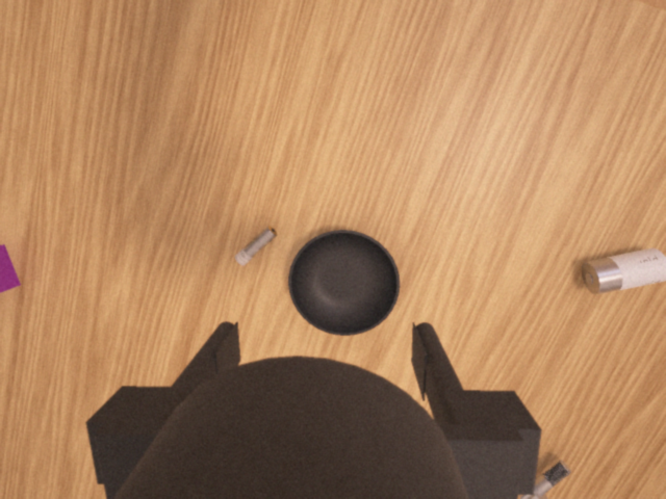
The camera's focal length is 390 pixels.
- The bolt seen at <548, 480> — depth (mm)?
- 427 millimeters
- Estimate the camera's range to the point at <419, 9>. Report lengths in mm.
- 347 millimeters
- i need the depth for the bowl seen at <343, 283>
Report lengths in mm.
- 412 millimeters
- Guess how far the battery seen at <256, 245> is from the lens. Report lengths in mm.
- 399 millimeters
- Determine whether the point at <462, 114> is positioned farther from the camera than the point at <24, 243>. (yes/no)
- no
- What is the depth value of the point at <136, 150> (mm)?
- 399 millimeters
- Based on this photo, what's the distance between the bolt seen at <548, 480> and the bowl seen at <343, 283> (mm)?
- 317 millimeters
- Please tell me the depth of the point at <582, 137> as seen from the camera. Report lengths in mm.
- 363 millimeters
